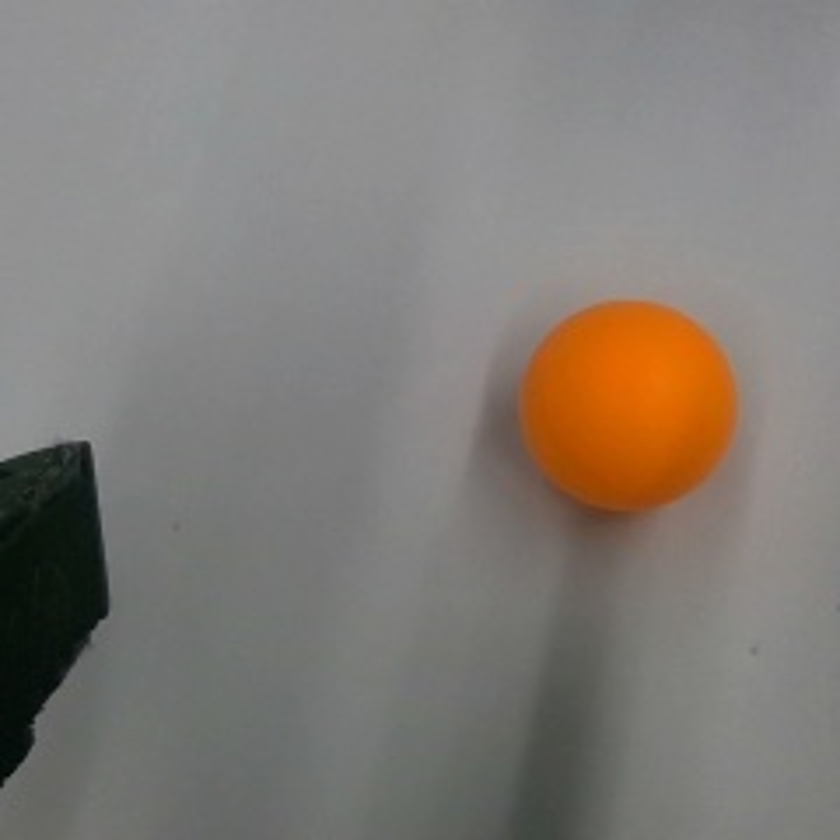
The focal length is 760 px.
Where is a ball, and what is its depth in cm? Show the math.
Location: (628, 407)
Endpoints: (519, 407), (736, 407)
Size in the image = 736 - 519 = 217 px
Actual size ≈ 3.8 cm
Distance = focal length * actual size / size in the image = 760 * 3.8 / 217 = 13.3 cm
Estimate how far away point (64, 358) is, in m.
0.195
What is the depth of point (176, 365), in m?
0.189
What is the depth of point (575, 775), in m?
0.150
